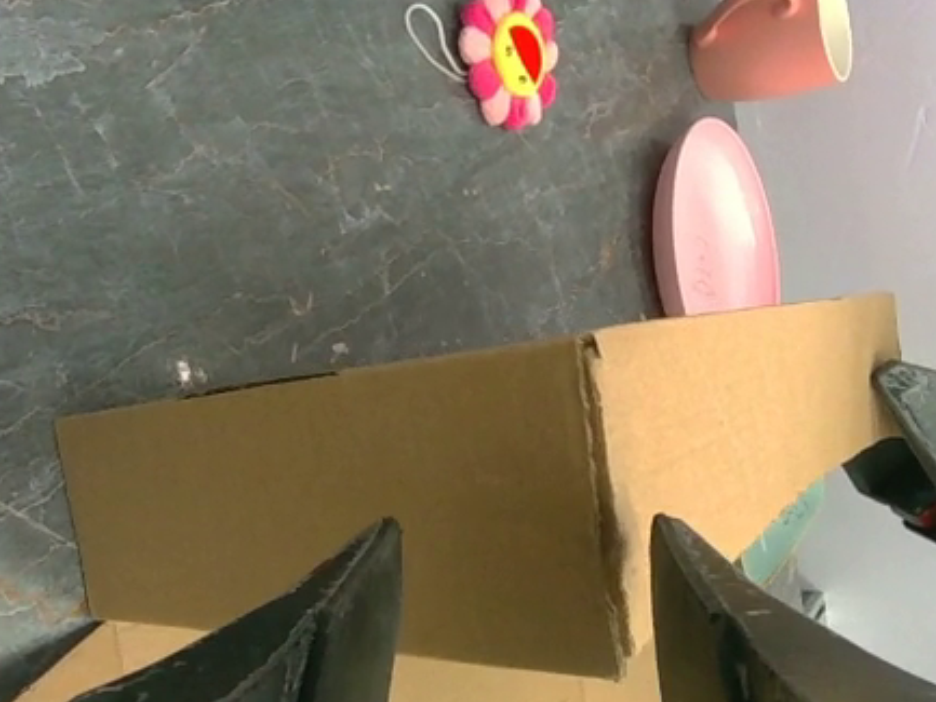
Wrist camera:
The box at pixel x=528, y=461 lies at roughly 0.155 m from the camera.
